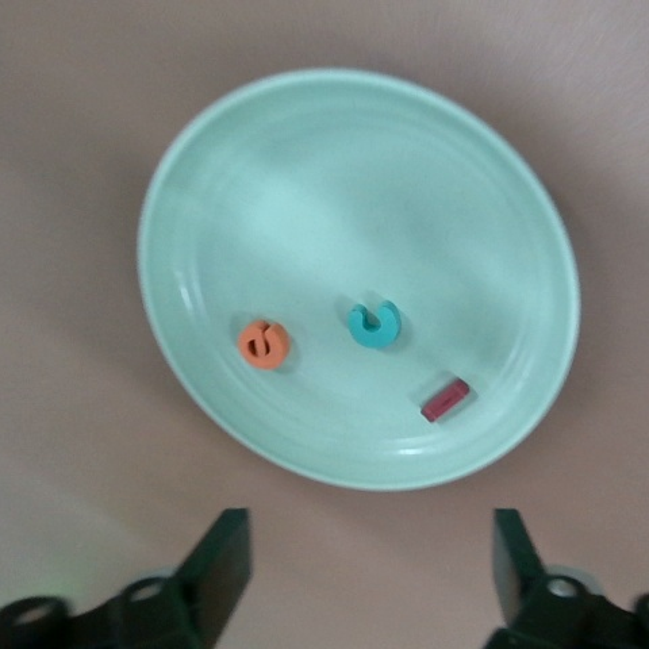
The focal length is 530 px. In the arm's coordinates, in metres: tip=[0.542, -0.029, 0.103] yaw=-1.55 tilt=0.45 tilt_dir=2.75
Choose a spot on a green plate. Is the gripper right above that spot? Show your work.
Green plate: at (509, 217)
Spot straight below the gripper: (423, 354)
Gap right in the image ~ 0.036 m
Gap up in the image ~ 0.070 m
Image right, in the arm's axes = (cos(yaw), sin(yaw)) = (cos(-1.55), sin(-1.55)) = (0.021, -1.000)
Image up, in the arm's axes = (-sin(yaw), cos(yaw)) = (1.000, 0.021)
Move = gap right * image right + gap up * image up = 0.036 * (0.021, -1.000) + 0.070 * (1.000, 0.021) = (0.071, -0.035) m
New position = tip + move = (0.542, -0.029) + (0.071, -0.035) = (0.613, -0.064) m
Length of the move = sqrt(0.071**2 + (-0.035)**2) = 0.079 m
Lined up (within 0.02 m)? 0.079 >= 0.02, so no
